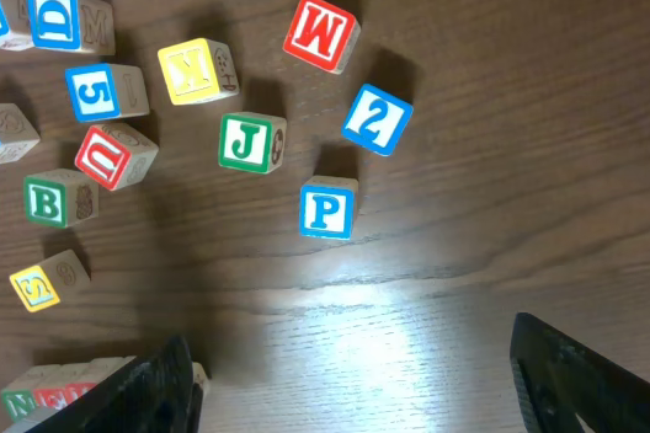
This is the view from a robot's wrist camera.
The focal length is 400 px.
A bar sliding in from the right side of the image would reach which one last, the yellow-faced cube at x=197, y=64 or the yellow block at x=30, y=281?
The yellow block
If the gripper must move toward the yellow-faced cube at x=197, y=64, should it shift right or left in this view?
Left
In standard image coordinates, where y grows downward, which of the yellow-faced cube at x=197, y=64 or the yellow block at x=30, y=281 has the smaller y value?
The yellow-faced cube
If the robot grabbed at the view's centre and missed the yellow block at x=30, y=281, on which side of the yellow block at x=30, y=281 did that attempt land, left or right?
Right
